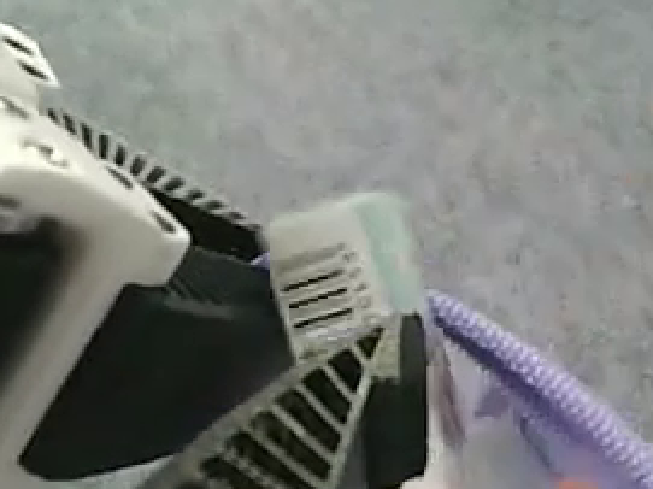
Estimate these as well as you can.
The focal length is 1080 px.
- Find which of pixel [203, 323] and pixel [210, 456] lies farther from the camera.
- pixel [203, 323]
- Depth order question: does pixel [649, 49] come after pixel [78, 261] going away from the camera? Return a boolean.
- true
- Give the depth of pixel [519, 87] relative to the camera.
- 48.2 cm
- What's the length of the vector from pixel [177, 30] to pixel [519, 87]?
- 15.2 cm
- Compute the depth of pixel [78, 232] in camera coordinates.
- 13.5 cm
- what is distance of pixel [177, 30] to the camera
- 48.3 cm
